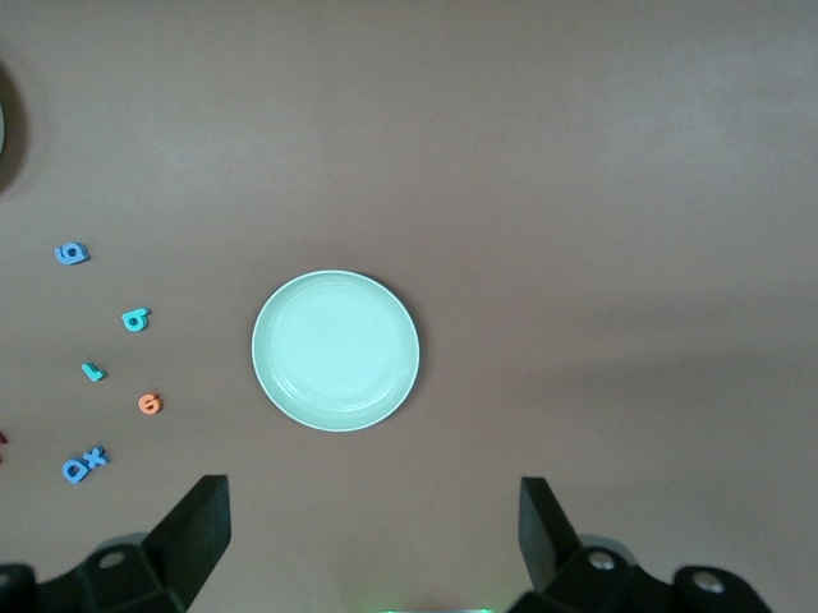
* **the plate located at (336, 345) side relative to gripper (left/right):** Left.
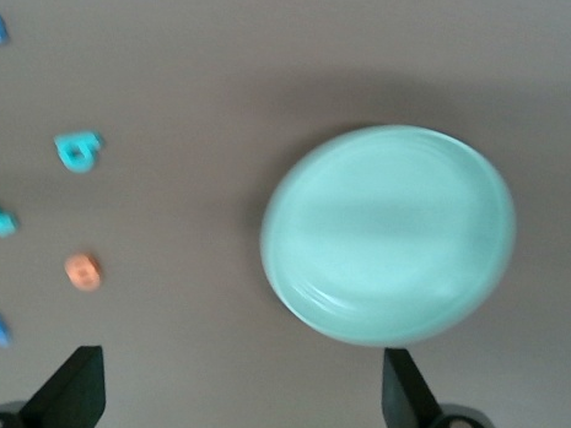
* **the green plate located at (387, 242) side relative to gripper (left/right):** Right.
